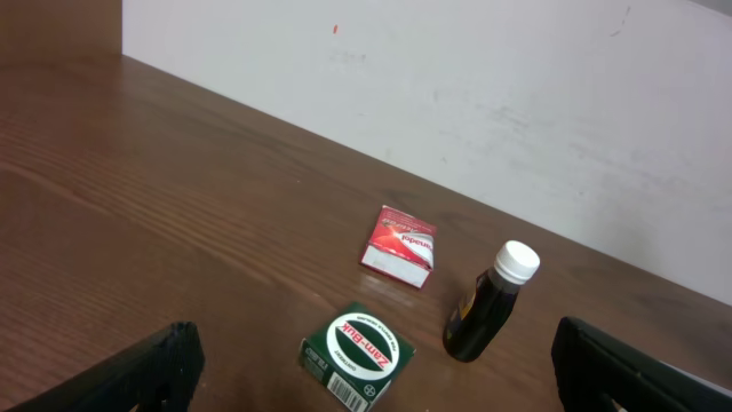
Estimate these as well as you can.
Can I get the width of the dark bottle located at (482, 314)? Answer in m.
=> Somewhere near 0.033 m.
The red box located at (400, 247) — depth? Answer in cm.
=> About 37.2 cm from the camera.
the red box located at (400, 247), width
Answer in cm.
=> It measures about 6.5 cm.
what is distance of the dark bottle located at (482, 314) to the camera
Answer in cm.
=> It's about 29.7 cm away.
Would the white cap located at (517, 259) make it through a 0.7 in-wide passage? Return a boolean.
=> false
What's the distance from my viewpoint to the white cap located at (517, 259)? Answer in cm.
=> Somewhere near 27.7 cm.
